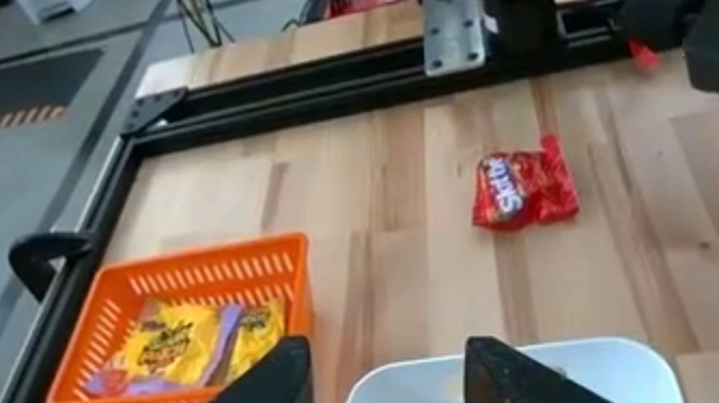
Q1. On which side, left or right, of the fingers is the shiny red candy packet at x=524, y=184?
A1. Right, as far as I can tell.

Q2. Can you tell how far the shiny red candy packet at x=524, y=184 is from the camera? Measure in centimetres.
A2. Maybe 46.6 cm.

